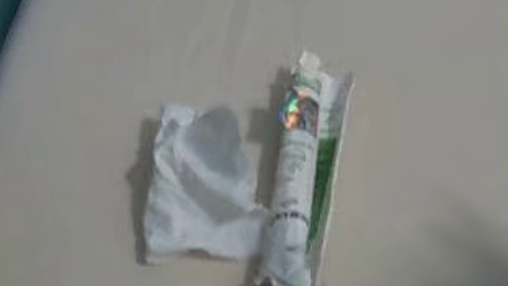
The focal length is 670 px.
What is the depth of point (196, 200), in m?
0.32
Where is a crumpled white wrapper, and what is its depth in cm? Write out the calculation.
Location: (193, 185)
Opposite edges: (149, 183), (254, 183)
Size in pixels = 254 - 149 = 105 px
True size ~ 5.1 cm
Depth = focal length * true size / size in pixels = 670 * 5.1 / 105 = 32.5 cm
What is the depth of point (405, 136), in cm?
36.0
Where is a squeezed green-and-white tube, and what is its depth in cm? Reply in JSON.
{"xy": [301, 195], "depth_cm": 32.8}
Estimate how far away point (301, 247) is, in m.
0.31
